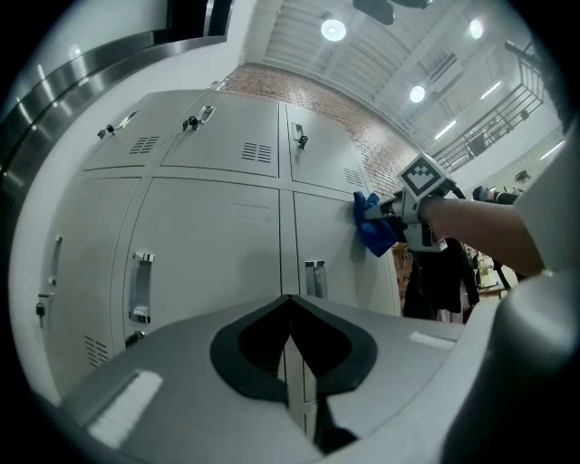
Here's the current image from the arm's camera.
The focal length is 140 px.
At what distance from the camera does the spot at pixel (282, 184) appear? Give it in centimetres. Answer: 28.5
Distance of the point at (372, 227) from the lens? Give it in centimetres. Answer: 29.0
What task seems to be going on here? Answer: Someone seems to be using a hand-held device to work on the front of the metal lockers with something blue, possibly wiping them.
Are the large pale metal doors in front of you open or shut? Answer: The large metal doors are shut.
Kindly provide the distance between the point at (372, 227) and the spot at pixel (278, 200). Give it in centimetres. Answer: 22.2
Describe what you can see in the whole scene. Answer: A bank of pale metal doors with handles and vent slots fills much of the view, with a brick wall and a high white ceiling with lights behind it. On the right, a person's arm reaches in beside a device with a black-and-white square marker, and something blue is up against the doors. Your dark gripper jaws are at the bottom of the view.
